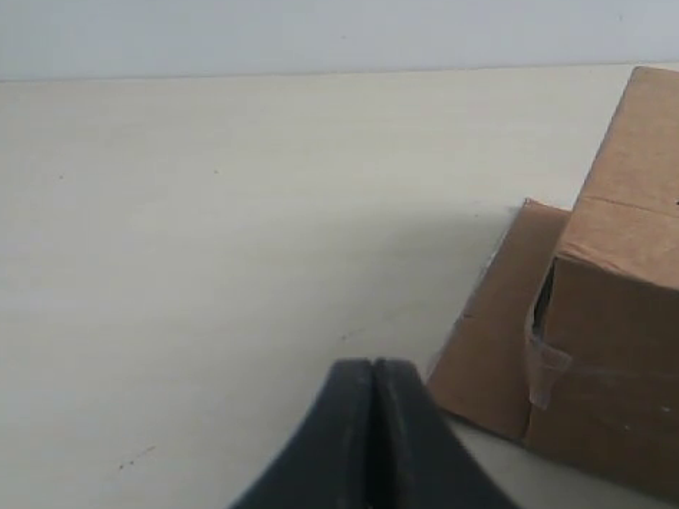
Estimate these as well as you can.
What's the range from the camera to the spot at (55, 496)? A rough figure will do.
320 millimeters
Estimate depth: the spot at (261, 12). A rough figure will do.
627 millimeters
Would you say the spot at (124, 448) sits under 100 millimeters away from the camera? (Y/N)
N
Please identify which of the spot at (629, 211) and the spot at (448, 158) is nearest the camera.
The spot at (629, 211)
